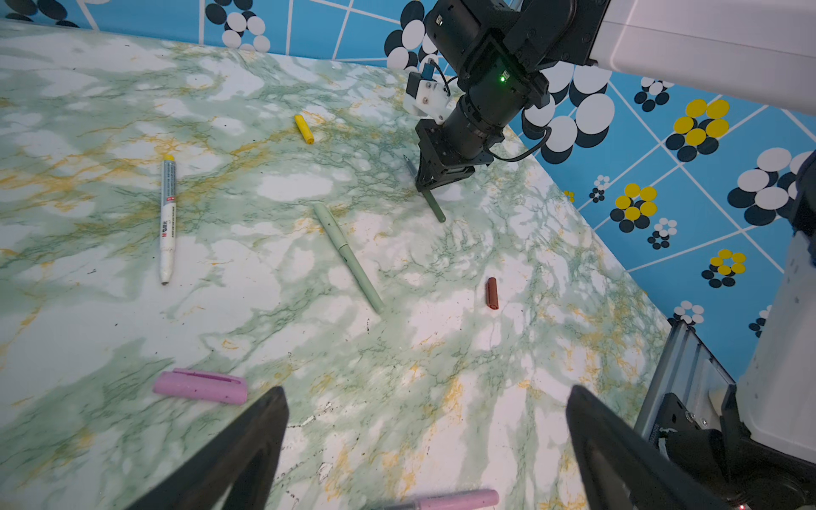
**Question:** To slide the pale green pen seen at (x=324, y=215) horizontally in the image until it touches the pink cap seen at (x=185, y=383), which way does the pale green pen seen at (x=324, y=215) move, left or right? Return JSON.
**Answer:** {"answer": "left"}

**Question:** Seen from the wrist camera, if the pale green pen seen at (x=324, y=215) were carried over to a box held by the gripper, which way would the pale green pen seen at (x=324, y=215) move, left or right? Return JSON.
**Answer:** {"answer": "right"}

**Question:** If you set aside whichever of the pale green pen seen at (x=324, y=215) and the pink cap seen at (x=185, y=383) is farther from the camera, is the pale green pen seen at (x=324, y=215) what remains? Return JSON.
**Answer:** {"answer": "no"}

